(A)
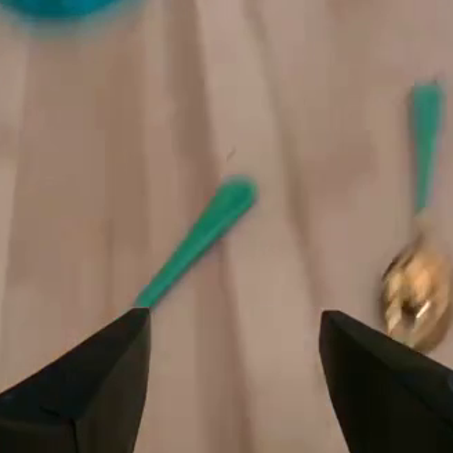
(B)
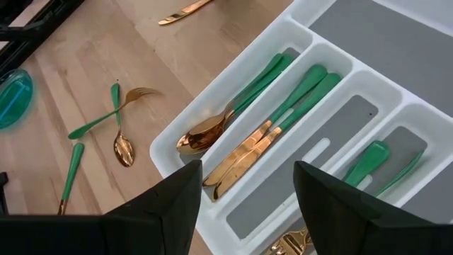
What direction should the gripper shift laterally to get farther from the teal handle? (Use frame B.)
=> Left.
